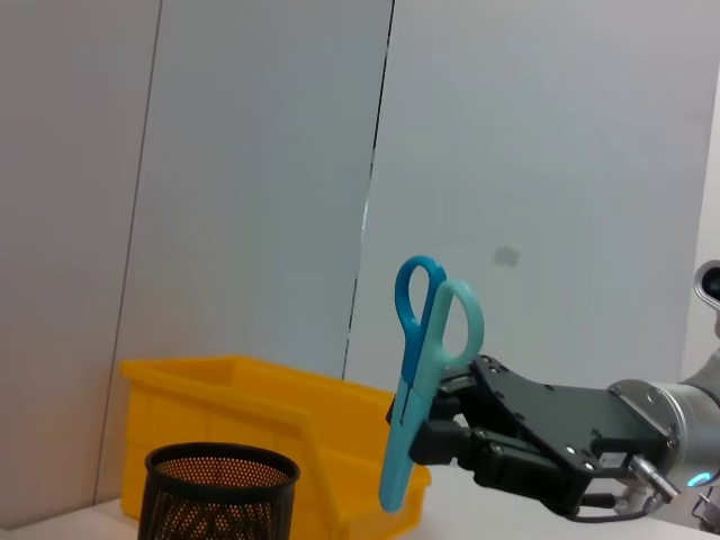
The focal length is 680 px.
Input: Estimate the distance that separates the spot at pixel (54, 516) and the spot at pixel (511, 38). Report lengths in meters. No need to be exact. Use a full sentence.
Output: distance from the spot at pixel (54, 516) to the spot at pixel (511, 38) is roughly 0.73 m
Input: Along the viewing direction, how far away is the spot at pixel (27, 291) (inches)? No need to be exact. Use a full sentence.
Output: The estimated depth of the spot at pixel (27, 291) from the camera is 20 in.
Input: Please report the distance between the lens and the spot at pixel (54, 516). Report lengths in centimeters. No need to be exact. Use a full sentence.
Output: The distance between the lens and the spot at pixel (54, 516) is 54 cm.
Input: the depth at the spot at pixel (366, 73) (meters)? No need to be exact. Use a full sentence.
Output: The camera sees the spot at pixel (366, 73) at a depth of 0.91 m.
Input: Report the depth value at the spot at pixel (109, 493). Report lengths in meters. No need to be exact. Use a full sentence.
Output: The spot at pixel (109, 493) appears at a camera distance of 0.59 m.
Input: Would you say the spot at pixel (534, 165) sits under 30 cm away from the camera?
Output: no
